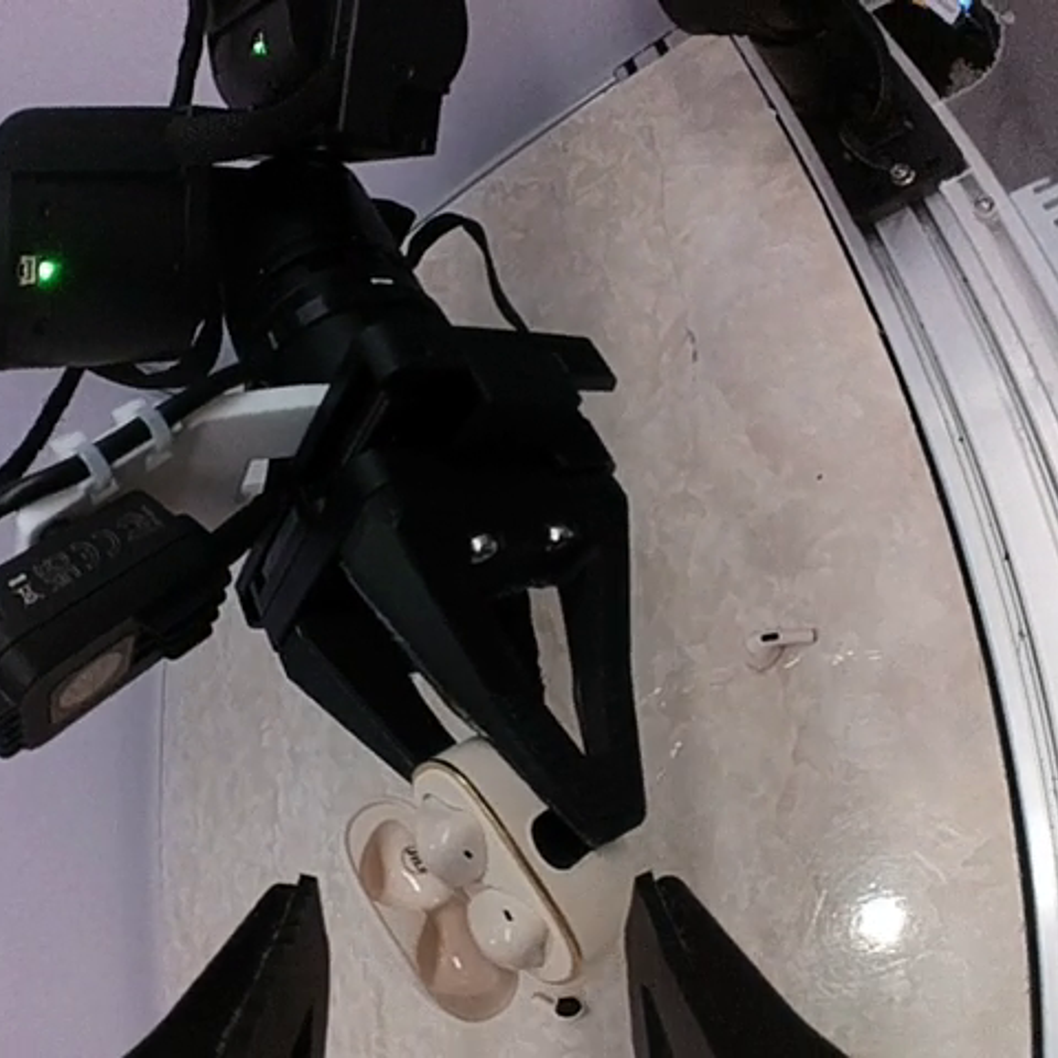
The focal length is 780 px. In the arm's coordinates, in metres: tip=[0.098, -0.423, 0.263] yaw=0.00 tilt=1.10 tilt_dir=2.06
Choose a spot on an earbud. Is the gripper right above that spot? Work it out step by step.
Earbud: pixel (450, 836)
Spot straight below the gripper: (901, 847)
Error right in the image: about -0.034 m
Error up in the image: about 0.014 m
Image right, in the arm's axes = (cos(yaw), sin(yaw)) = (cos(0.00), sin(0.00)) = (1.000, 0.000)
Image up, in the arm's axes = (-sin(yaw), cos(yaw)) = (0.000, 1.000)
Move = error right * image right + error up * image up = -0.034 * (1.000, 0.000) + 0.014 * (0.000, 1.000) = (-0.034, 0.014) m
Target = tip + move = (0.098, -0.423) + (-0.034, 0.014) = (0.064, -0.409) m
Distance to move = sqrt((-0.034)^2 + 0.014^2) = 0.037 m
Lined up (within 0.02 m)? 0.037 >= 0.02, so no
